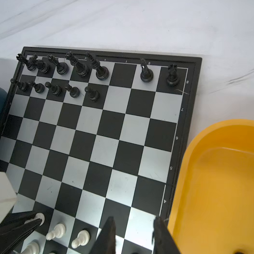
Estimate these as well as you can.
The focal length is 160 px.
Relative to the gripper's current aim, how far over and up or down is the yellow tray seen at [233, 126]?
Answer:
right: 9.5 cm / up: 2.5 cm
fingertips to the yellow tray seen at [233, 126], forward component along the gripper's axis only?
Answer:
7.5 cm
